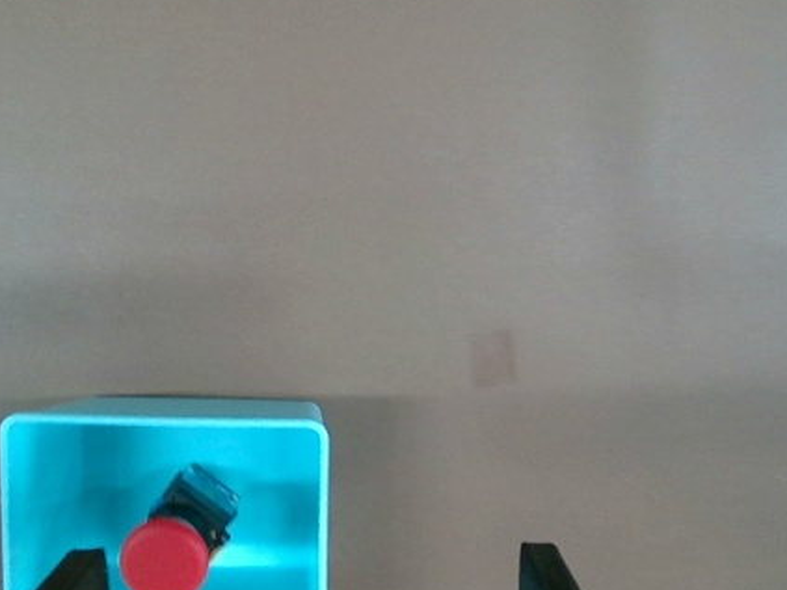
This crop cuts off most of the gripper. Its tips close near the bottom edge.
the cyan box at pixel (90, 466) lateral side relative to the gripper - Left
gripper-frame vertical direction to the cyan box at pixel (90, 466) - Down
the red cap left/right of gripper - Left
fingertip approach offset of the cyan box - 21 cm
